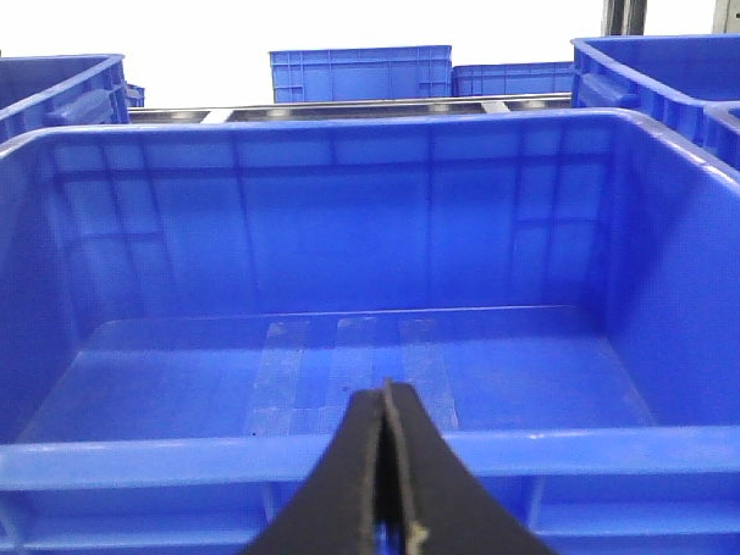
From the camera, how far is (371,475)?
0.08 meters

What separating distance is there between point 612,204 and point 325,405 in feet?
0.82

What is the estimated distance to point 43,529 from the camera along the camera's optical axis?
0.546ft

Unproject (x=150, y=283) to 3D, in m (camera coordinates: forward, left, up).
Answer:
(0.480, 0.174, -0.005)

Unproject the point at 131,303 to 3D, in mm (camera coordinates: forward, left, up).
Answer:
(488, 192, -21)

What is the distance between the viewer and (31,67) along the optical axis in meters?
0.71

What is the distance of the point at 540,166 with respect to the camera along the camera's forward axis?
1.418 ft

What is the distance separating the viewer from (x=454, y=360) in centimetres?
43.9

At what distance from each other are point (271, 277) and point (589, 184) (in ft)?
0.82

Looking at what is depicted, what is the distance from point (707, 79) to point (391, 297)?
501mm

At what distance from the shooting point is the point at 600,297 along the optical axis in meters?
0.47

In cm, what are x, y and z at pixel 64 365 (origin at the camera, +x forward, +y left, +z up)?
(43.8, 22.0, -6.3)

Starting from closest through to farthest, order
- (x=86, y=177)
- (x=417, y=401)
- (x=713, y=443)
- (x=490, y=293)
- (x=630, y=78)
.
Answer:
(x=417, y=401), (x=713, y=443), (x=86, y=177), (x=490, y=293), (x=630, y=78)

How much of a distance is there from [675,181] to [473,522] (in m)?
0.33

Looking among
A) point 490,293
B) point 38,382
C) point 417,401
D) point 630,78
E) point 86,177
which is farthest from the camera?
point 630,78

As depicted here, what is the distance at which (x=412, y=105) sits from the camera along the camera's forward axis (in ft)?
3.61

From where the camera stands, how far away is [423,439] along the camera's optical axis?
9.1cm

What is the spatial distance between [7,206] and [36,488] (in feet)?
0.96

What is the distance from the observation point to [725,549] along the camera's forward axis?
0.18 metres

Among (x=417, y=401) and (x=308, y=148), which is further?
(x=308, y=148)

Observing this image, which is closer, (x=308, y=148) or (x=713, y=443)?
(x=713, y=443)

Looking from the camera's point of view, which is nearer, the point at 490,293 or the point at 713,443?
the point at 713,443

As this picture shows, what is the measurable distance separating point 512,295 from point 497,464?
1.142 ft
